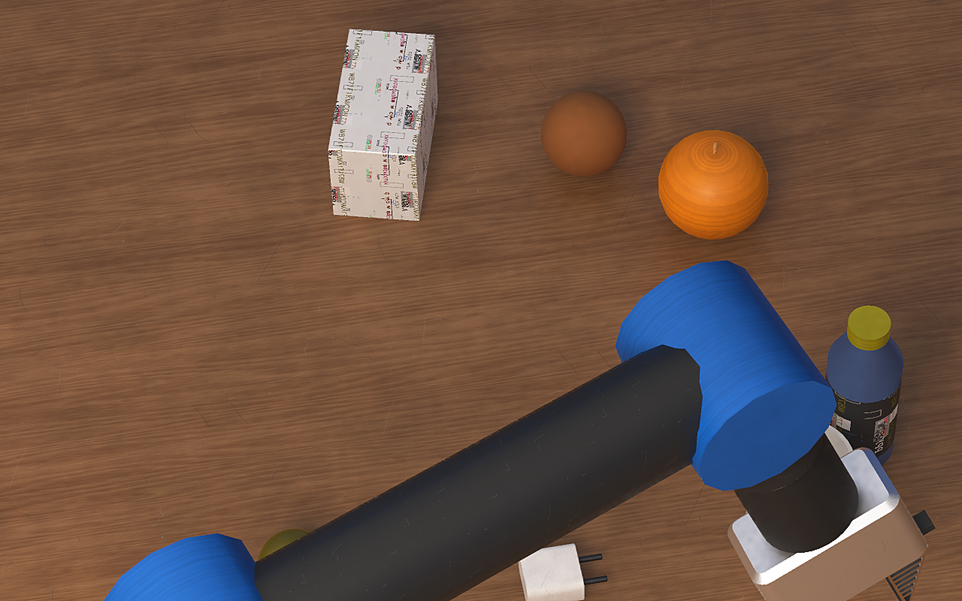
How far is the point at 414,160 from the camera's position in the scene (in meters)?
2.73

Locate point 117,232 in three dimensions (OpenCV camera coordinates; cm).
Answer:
(-28.0, -5.2, 279.2)

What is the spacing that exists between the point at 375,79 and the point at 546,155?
0.15m

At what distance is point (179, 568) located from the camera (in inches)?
73.35

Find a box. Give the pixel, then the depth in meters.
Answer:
(383, 125), 2.746 meters

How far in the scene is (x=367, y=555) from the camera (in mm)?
1891

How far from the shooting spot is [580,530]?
2616 millimetres

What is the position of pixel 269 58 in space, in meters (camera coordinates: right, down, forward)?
(-0.169, -0.194, 2.896)

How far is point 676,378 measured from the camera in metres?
1.99

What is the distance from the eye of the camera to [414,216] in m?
2.79

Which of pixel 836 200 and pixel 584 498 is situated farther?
pixel 836 200

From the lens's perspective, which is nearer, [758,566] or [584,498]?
[584,498]

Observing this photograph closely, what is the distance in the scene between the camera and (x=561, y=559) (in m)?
2.57

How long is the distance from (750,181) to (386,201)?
28.0cm

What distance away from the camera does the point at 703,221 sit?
272.9 centimetres

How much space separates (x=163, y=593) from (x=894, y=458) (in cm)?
92.0

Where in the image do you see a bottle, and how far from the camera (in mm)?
(866, 382), 2557 mm

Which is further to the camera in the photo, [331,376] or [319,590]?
[331,376]

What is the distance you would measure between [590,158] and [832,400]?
2.573ft
